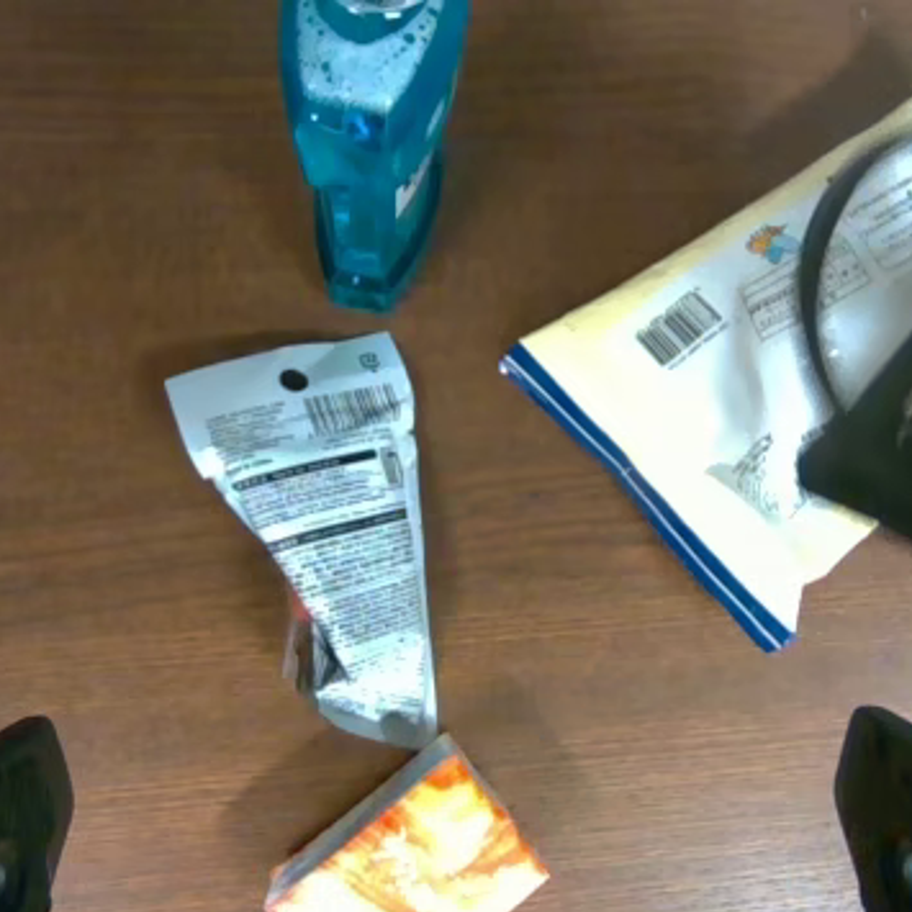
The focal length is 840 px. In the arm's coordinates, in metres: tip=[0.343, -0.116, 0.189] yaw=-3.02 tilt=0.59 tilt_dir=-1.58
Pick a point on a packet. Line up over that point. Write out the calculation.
Packet: at (294, 414)
Where the gripper would land: (407, 640)
Gap right in the picture ≈ -0.039 m
Gap up in the picture ≈ 0.072 m
Picture right, in the arm's axes = (cos(yaw), sin(yaw)) = (cos(-3.02), sin(-3.02)) = (-0.993, -0.121)
Picture up, in the arm's axes = (-sin(yaw), cos(yaw)) = (0.121, -0.993)
Move = gap right × picture right + gap up × picture up = -0.039 × (-0.993, -0.121) + 0.072 × (0.121, -0.993) = (0.047, -0.067) m
Goal = tip + move = (0.343, -0.116) + (0.047, -0.067) = (0.390, -0.183) m
Length of the move = √(0.047² + (-0.067)²) = 0.082 m
Lined up to begin with (within 0.02 m)? 0.082 ≥ 0.02, so no
